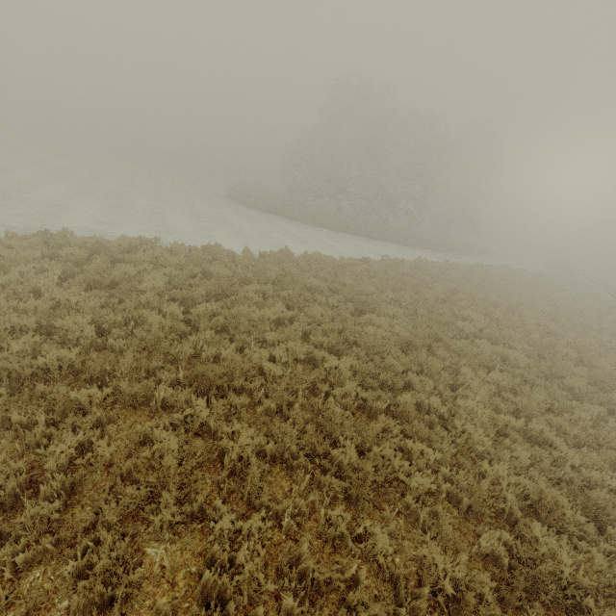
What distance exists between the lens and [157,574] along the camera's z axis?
322 cm

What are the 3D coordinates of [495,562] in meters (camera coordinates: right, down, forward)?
(2.52, 3.43, 4.15)

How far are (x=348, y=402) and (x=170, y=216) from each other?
19.4 metres

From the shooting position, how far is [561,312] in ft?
62.2

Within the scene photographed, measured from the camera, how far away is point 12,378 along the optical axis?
4.74 m

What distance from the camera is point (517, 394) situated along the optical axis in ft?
27.2

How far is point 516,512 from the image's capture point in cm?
469

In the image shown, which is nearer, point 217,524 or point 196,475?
point 217,524

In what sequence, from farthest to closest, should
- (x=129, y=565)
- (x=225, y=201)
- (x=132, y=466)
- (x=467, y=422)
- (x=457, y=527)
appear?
(x=225, y=201)
(x=467, y=422)
(x=457, y=527)
(x=132, y=466)
(x=129, y=565)

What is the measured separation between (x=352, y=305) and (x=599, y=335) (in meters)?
13.8

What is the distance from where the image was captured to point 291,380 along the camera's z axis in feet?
21.0

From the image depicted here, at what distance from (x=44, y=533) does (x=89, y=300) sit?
5.19 m

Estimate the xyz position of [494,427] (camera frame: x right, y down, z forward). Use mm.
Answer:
(4020, 2587, 6648)

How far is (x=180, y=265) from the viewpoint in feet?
36.1

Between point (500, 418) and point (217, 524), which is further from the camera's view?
point (500, 418)

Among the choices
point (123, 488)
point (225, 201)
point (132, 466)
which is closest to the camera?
point (123, 488)

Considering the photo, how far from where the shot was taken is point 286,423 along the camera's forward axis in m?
5.24

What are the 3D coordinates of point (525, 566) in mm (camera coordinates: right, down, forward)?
(2819, 3356, 4000)

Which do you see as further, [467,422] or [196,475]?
[467,422]

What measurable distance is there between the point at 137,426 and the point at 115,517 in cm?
141
